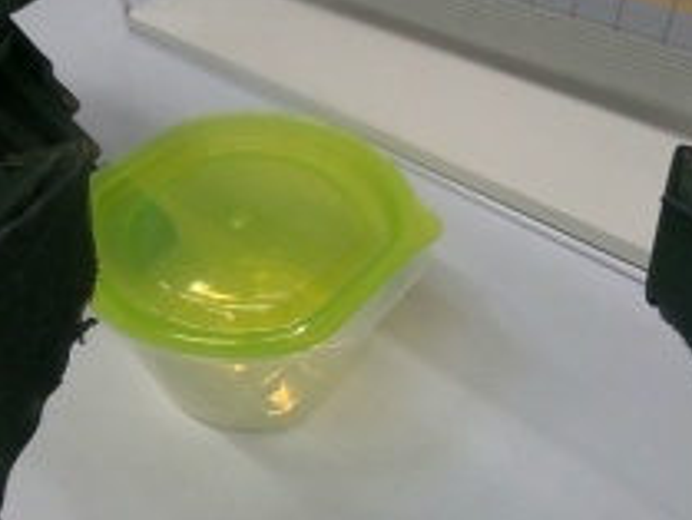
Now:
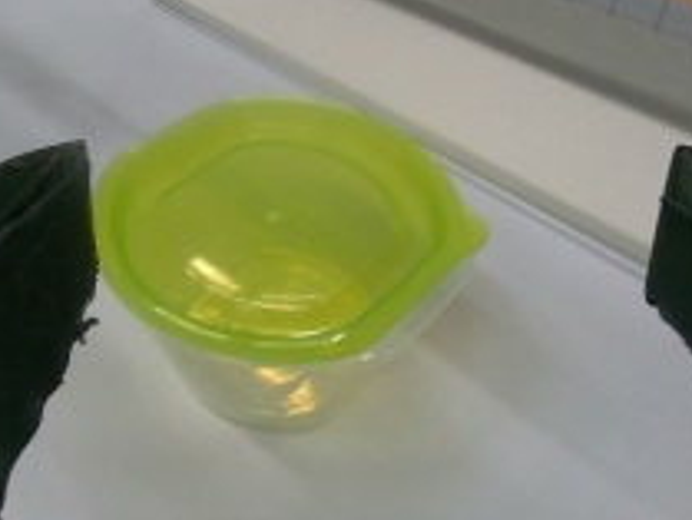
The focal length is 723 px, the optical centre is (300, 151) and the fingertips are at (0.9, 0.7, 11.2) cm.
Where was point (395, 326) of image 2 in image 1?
[354, 315]
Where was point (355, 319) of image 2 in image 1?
[317, 312]
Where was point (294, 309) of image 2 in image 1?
[260, 308]
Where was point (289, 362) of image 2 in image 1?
[257, 356]
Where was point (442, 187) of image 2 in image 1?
[397, 185]
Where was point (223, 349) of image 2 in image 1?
[196, 350]
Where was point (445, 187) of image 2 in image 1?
[401, 185]
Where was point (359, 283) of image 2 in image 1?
[320, 279]
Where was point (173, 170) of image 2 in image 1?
[143, 185]
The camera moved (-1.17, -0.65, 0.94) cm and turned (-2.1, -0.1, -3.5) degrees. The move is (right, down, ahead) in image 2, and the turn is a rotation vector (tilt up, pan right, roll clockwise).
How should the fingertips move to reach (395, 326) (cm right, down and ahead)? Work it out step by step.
Match in image 1: (354, 315)
Lens distortion: small
Corrected for the turn = (354, 315) rotated by (2.1, 0.1, 3.5) degrees = (346, 290)
Disparity in x = 346 − 395 = -49 px
Pixels from centre = 346 − 300 = 46 px
Depth = (focal length × move right − pixels from centre × move ahead) / disparity = (723 × (-1.17) − 46 × 0.94) / (-49) = (-845.91 − 43.24) / (-49) = -889.15 / (-49) = 18.1 cm
Right of the camera = (x − centre x) × depth / focal length = (395 − 300) × 18.1 / 723 = 2.4 cm
Down from the camera = (y − centre y) × depth / focal length = (326 − 151) × 18.1 / 723 = 4.4 cm
From the fingertips = (right, down, depth) − fingertips = (2.4, 4.4, 18.1) − (0.9, 0.7, 11.2) = (1.5, 3.7, 6.9) cm
Between the fingers? no
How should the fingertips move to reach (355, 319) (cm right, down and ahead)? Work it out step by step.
Match in image 1: (317, 312)
Lens distortion: small
Corrected for the turn = (317, 312) rotated by (2.1, 0.1, 3.5) degrees = (309, 285)
Disparity in x = 309 − 355 = -46 px
Pixels from centre = 309 − 300 = 9 px
Depth = (focal length × move right − pixels from centre × move ahead) / disparity = (723 × (-1.17) − 9 × 0.94) / (-46) = (-845.91 − 8.46) / (-46) = -854.37 / (-46) = 18.6 cm
Right of the camera = (x − centre x) × depth / focal length = (355 − 300) × 18.6 / 723 = 1.4 cm
Down from the camera = (y − centre y) × depth / focal length = (319 − 151) × 18.6 / 723 = 4.3 cm
From the fingertips = (right, down, depth) − fingertips = (1.4, 4.3, 18.6) − (0.9, 0.7, 11.2) = (0.5, 3.6, 7.4) cm
Between the fingers? no
